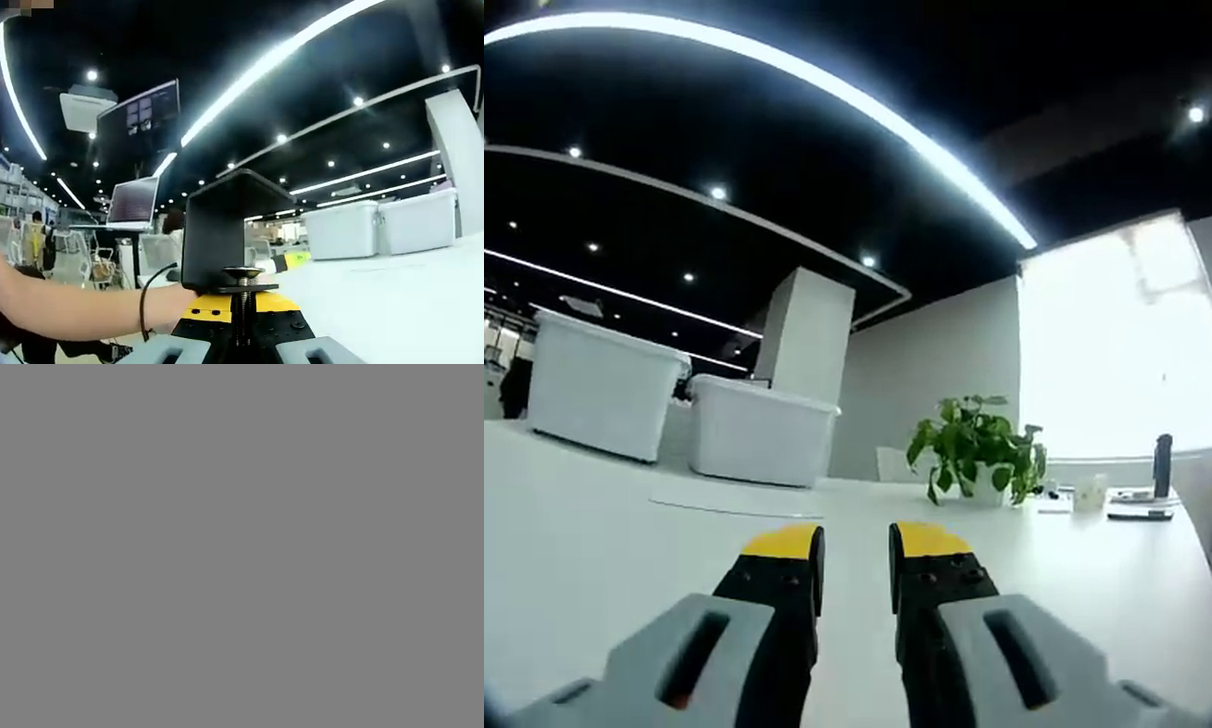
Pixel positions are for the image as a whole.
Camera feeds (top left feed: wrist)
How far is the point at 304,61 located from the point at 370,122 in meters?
1.99

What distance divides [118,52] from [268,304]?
268.3 cm

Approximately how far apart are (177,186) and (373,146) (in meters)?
5.27

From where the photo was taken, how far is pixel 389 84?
6.874 feet

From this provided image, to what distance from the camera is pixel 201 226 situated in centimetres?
11.3

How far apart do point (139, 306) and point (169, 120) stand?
78.2 centimetres

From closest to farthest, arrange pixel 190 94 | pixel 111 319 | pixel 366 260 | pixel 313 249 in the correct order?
pixel 111 319 < pixel 366 260 < pixel 313 249 < pixel 190 94

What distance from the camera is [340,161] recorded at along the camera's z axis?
4.48m

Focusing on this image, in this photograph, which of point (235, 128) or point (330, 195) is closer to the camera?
point (235, 128)

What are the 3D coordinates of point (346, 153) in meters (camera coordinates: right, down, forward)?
(2.465, -0.715, 4.136)

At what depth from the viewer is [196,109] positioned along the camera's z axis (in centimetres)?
292.8

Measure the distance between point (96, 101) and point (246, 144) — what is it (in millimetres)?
3021

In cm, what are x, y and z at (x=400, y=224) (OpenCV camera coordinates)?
(69.3, 17.3, 63.3)

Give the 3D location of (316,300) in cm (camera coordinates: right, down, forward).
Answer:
(14.2, 22.6, 30.6)

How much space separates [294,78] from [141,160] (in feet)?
7.78

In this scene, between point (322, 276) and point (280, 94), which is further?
point (280, 94)

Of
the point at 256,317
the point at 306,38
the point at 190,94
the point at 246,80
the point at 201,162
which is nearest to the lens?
the point at 256,317

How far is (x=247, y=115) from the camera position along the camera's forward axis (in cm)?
324.9

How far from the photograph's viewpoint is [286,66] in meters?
2.23

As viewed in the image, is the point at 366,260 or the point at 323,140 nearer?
the point at 366,260

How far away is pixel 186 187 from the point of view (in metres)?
5.41

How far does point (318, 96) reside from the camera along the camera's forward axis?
2.69 m

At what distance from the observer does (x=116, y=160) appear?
0.90m
